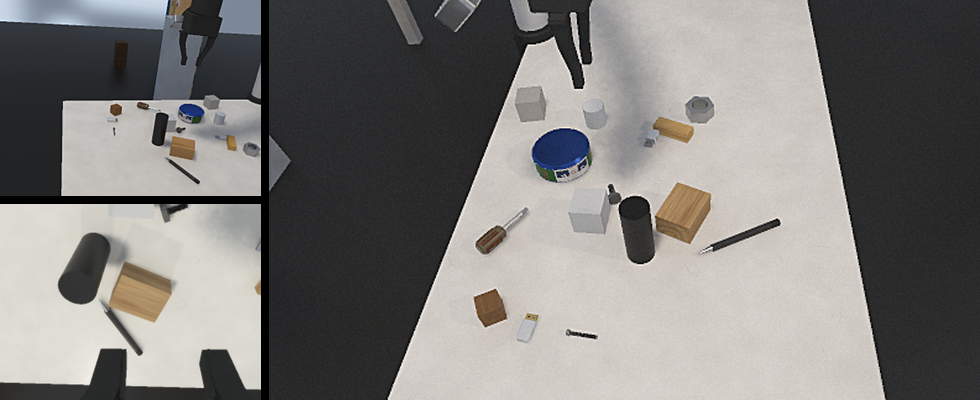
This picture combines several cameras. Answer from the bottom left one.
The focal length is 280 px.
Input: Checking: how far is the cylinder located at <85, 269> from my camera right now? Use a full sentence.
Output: The cylinder located at <85, 269> appears at a camera distance of 25.6cm.
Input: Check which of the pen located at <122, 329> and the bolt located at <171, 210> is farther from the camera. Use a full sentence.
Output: From the camera's viewpoint, the farther of the pen located at <122, 329> and the bolt located at <171, 210> is the pen.
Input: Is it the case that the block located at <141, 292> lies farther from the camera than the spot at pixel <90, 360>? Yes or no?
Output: No
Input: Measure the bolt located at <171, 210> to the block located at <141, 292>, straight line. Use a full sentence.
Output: The 3D distance between the bolt located at <171, 210> and the block located at <141, 292> comes to 9.5cm.
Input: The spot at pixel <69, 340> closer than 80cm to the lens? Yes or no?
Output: Yes
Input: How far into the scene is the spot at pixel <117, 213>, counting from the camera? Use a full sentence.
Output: The camera is separated from the spot at pixel <117, 213> by 26.4cm.
